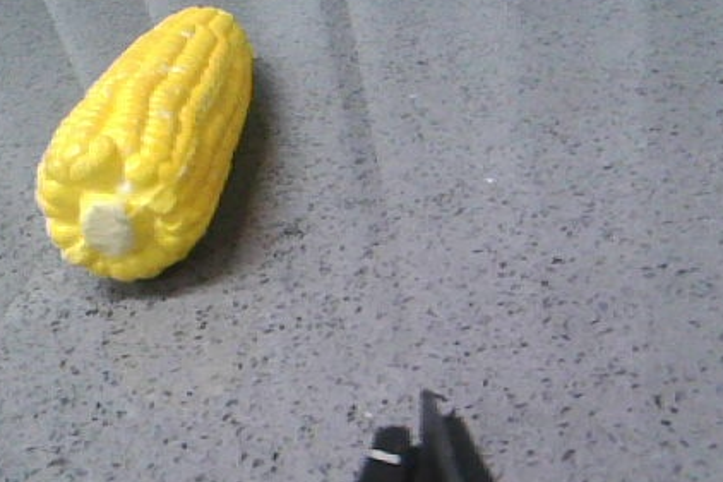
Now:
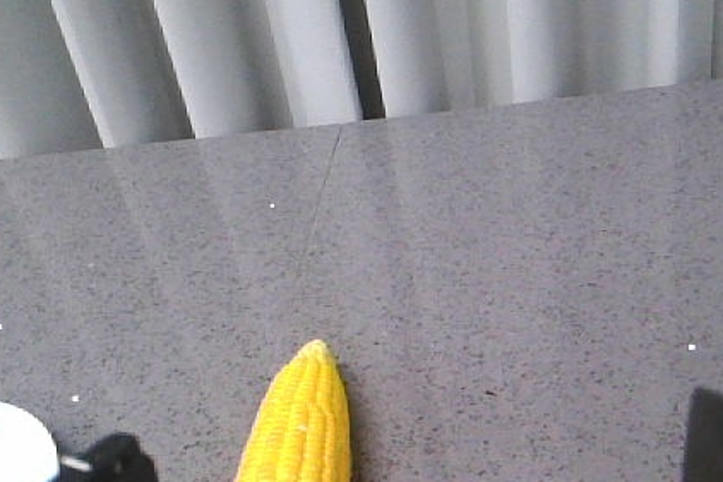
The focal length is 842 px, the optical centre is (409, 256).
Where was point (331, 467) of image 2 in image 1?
[217, 69]
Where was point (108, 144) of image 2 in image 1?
out of view
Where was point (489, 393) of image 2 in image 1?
[420, 63]
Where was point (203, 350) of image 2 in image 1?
[101, 62]
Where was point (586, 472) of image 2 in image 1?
[527, 105]
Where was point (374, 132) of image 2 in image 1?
out of view
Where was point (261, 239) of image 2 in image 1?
out of view
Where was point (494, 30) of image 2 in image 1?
out of view
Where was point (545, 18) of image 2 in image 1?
out of view
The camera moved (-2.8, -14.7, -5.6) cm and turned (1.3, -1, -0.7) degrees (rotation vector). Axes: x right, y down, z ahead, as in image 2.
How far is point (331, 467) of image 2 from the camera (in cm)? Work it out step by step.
In image 1: (217, 69)
Lens distortion: small
Without the rotation = (217, 69) rotated by (-1.3, 1, 0.7) degrees = (235, 87)
Parallax in y = 87 − 467 = -380 px
Pixels from centre = 87 − 256 = -169 px
Depth = (focal length × move down − pixels from centre × move ahead) ÷ parallax = (842 × (-14.7) − (-169) × (-5.6)) ÷ (-380) = (-12377.4 − 946.4) ÷ (-380) = -13323.8 ÷ (-380) = 35.1 cm
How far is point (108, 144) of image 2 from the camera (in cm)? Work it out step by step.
In image 1: out of view, so can't triangulate
Depth ≈ 78.5 cm
